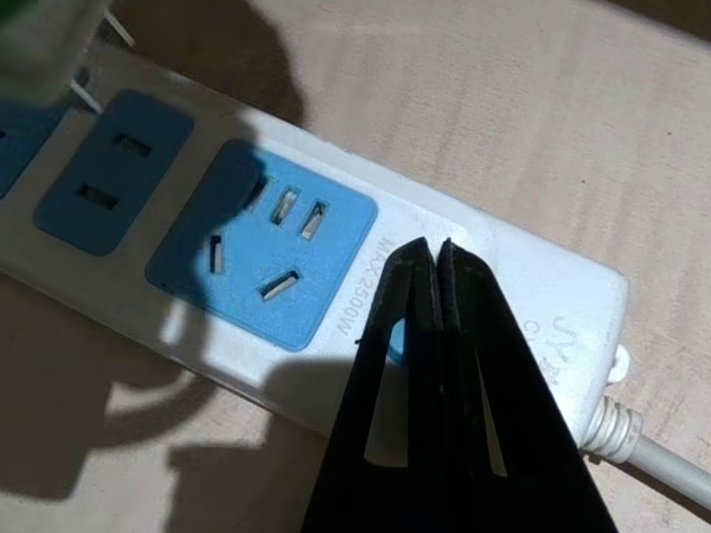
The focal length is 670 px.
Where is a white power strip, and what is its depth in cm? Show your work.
Position in the image: (562, 292)
Opposite edges: (163, 354), (271, 116)
Size in the image = sqrt((271 - 163)^2 + (354 - 116)^2) = 261 px
Actual size: about 5.5 cm
Depth = focal length * actual size / size in the image = 670 * 5.5 / 261 = 14.1 cm
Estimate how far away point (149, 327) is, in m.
0.130
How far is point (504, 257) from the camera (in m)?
0.134
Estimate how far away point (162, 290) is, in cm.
13.1
